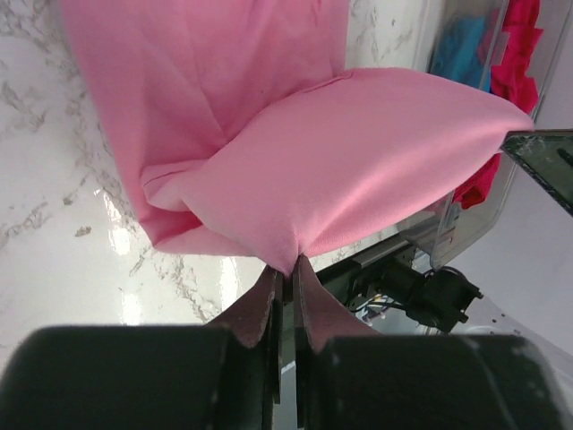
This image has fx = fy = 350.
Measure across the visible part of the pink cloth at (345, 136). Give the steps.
Actual size: about 26.8 cm
Endpoints: (108, 136), (503, 136)
Size in the image = 503 - 108 = 395 px
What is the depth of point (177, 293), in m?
0.327
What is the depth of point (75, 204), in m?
0.237
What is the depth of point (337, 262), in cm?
51.4
